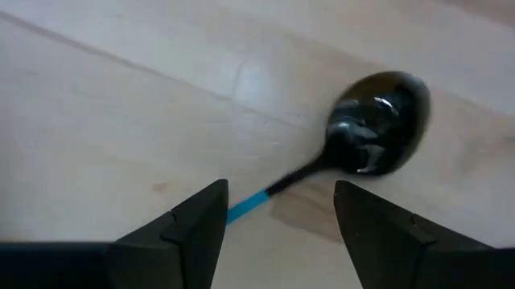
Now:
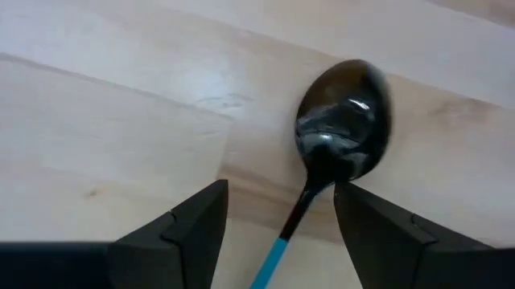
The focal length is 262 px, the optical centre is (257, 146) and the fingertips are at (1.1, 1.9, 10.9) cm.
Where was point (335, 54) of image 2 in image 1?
[392, 67]
